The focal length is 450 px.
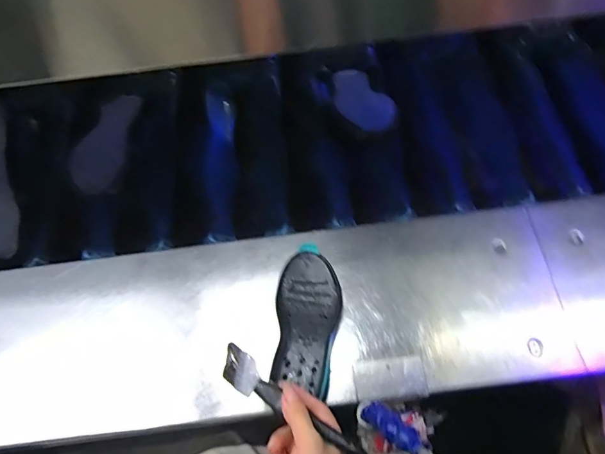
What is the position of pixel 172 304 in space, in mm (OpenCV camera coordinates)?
(-176, 105, 615)

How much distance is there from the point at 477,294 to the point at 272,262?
0.931 ft

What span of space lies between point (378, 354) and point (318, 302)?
100 millimetres

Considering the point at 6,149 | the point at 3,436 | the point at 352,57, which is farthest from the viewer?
the point at 352,57

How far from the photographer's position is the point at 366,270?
24.08 inches

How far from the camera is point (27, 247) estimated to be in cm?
73.3

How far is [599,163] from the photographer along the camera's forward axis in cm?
73.1

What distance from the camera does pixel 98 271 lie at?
0.64 m

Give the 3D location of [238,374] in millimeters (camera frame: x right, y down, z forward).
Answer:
(-61, 141, 427)

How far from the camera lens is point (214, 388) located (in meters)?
0.56

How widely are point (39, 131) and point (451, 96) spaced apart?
721 mm

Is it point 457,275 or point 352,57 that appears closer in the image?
point 457,275

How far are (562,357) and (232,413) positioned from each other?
1.389 ft

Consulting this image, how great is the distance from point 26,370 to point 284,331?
35.2cm

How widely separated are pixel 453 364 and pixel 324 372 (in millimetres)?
165

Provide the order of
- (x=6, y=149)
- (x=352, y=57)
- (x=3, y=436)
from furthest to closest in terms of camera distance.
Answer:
(x=352, y=57)
(x=6, y=149)
(x=3, y=436)

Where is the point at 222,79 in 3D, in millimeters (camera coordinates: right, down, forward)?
(-151, -278, 870)

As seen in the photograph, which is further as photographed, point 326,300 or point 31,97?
point 31,97

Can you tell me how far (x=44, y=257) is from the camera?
28.88 inches

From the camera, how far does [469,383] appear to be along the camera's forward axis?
0.54m

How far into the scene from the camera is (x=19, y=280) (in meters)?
0.64

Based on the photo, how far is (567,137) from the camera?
29.92 inches
